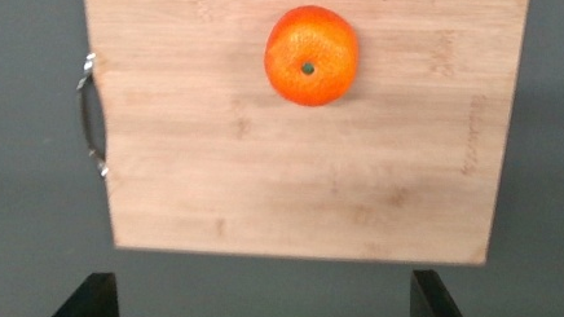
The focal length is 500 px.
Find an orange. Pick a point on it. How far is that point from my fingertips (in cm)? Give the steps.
Where the fingertips would meet: pixel (266, 303), depth: about 16.4 cm
Orange: pixel (312, 51), depth: about 32.9 cm
Ahead = object depth - fingertip depth = 32.9 - 16.4 = 16.5 cm
Right of the fingertips: about 2.0 cm
Down from the fingertips: about -10.4 cm
Total distance = sqrt(ahead^2 + right^2 + down^2) = sqrt(16.5^2 + 2.0^2 + (-10.4)^2) = 19.6 cm
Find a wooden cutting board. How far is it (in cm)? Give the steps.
Position in the image: (387, 172)
Opposite edges: (104, 109), (507, 124)
Apparent span = sqrt((507 - 104)^2 + (124 - 109)^2) = 403 px
True span: about 32.4 cm
Depth = focal length * true span / apparent span = 500 * 32.4 / 403 = 40.2 cm
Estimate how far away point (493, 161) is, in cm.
40.6
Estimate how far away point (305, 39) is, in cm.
32.8
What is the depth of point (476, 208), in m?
0.42
